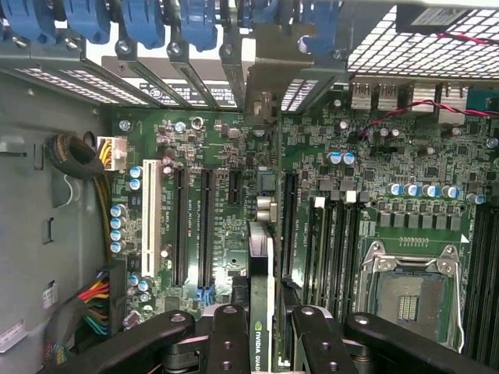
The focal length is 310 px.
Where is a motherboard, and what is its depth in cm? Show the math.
Position in the image: (355, 210)
Endpoints: (112, 238), (472, 238)
Apparent size = 472 − 112 = 360 px
True size ≈ 27.0 cm
Distance from the camera = focal length × true size / apparent size = 310 × 27.0 / 360 = 23.2 cm
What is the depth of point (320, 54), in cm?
11.3
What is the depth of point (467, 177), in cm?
22.5
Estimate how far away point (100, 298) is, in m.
0.21
